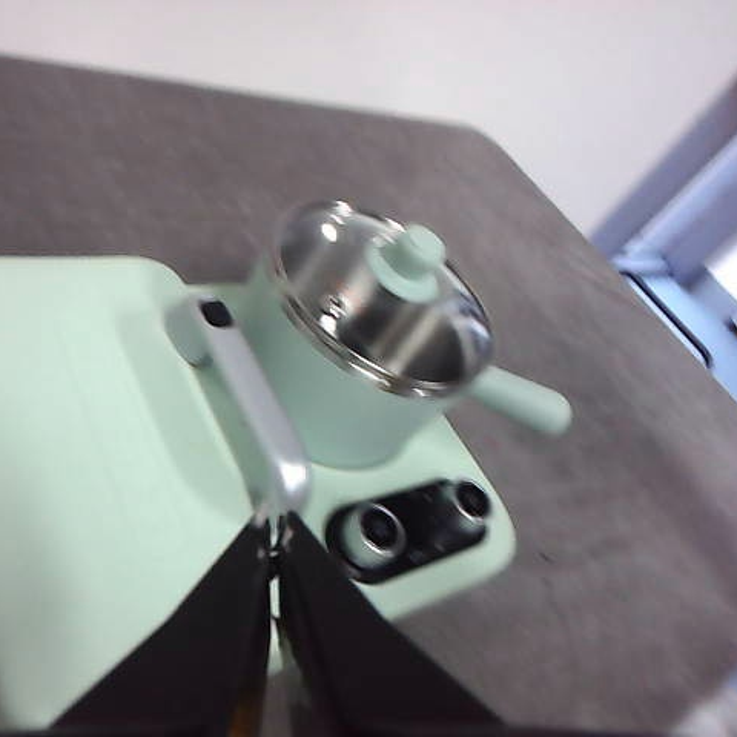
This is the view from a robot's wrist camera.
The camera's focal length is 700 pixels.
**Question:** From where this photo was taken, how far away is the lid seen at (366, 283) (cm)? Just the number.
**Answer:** 41.7

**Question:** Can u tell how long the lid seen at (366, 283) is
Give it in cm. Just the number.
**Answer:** 15.0

